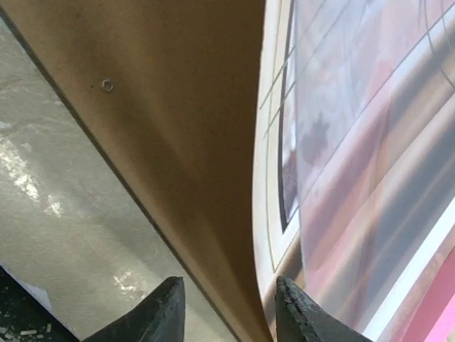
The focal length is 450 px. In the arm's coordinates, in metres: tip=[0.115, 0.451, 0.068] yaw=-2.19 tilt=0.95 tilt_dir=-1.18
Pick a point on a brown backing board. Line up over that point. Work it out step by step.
Brown backing board: at (152, 81)
Where the gripper would land: (167, 270)
Gap right in the picture ≈ -0.009 m
Gap up in the picture ≈ 0.073 m
Picture right, in the arm's axes = (cos(yaw), sin(yaw)) = (cos(-2.19), sin(-2.19)) = (-0.580, -0.814)
Picture up, in the arm's axes = (-sin(yaw), cos(yaw)) = (0.814, -0.580)
Move = gap right * picture right + gap up * picture up = -0.009 * (-0.580, -0.814) + 0.073 * (0.814, -0.580) = (0.065, -0.035) m
Goal = tip + move = (0.115, 0.451) + (0.065, -0.035) = (0.180, 0.416) m
Distance to move = sqrt(0.065^2 + (-0.035)^2) = 0.074 m
Lined up to begin with (within 0.02 m)? 0.074 >= 0.02, so no
